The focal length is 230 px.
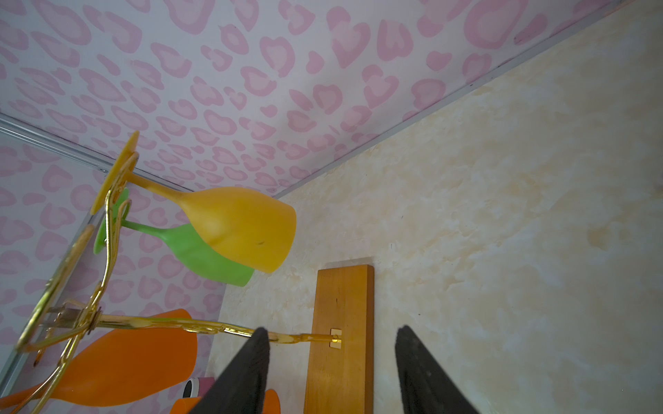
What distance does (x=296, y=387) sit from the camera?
0.42 metres

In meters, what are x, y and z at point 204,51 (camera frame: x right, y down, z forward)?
(-0.215, -0.254, 0.399)

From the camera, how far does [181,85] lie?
46.3cm

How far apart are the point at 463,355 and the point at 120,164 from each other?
37.3 cm

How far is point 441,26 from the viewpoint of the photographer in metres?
0.33

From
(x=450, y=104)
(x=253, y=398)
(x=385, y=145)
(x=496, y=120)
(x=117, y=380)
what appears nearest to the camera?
(x=253, y=398)

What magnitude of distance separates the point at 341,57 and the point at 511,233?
1.126ft

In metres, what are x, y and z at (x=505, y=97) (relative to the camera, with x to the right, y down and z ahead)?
(0.249, -0.147, 0.327)

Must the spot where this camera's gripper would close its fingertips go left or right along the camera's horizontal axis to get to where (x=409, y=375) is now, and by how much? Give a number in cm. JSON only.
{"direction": "right", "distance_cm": 2.8}

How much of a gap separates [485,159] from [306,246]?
37.7cm

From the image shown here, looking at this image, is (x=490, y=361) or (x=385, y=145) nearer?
(x=490, y=361)

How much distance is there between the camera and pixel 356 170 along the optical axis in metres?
0.50

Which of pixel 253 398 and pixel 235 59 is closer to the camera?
pixel 253 398

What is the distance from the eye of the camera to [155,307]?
71.4 cm

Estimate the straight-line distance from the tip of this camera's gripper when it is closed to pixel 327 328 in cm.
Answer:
32.5

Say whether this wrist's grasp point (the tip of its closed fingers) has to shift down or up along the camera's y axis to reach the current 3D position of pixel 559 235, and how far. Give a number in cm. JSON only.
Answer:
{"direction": "up", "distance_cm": 2.5}

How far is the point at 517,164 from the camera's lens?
28.8 cm

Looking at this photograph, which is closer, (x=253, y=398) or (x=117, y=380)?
(x=253, y=398)

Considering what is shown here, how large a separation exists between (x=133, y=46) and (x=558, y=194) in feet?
2.17

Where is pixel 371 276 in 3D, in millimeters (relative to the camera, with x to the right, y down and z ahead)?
(68, 103, 373)

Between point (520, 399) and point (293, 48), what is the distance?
50.5 centimetres

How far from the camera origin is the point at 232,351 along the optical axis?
2.041 feet

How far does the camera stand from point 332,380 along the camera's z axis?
0.35 metres

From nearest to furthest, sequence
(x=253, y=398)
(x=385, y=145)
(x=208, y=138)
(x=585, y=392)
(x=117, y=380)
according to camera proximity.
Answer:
(x=253, y=398) → (x=585, y=392) → (x=117, y=380) → (x=385, y=145) → (x=208, y=138)

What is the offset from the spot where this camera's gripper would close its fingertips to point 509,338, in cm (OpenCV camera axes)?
(18.8, 7.6, 14.5)

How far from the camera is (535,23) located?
12.51 inches

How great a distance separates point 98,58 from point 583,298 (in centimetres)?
77.6
